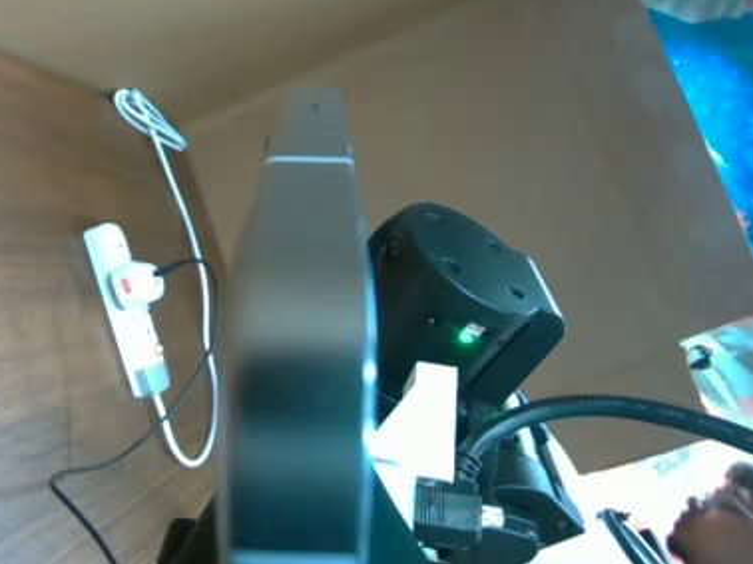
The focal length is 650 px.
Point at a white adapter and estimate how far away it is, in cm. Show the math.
Position in the image: (132, 287)
Edges: (111, 224), (163, 389)
Size in pixels = √((163 − 111)² + (389 − 224)²) = 173 px
Actual size ≈ 20.3 cm
Depth = focal length × actual size ÷ size in pixels = 650 × 20.3 ÷ 173 = 76.3 cm
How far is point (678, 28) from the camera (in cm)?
220.1
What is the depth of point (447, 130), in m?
1.049
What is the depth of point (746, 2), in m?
2.155
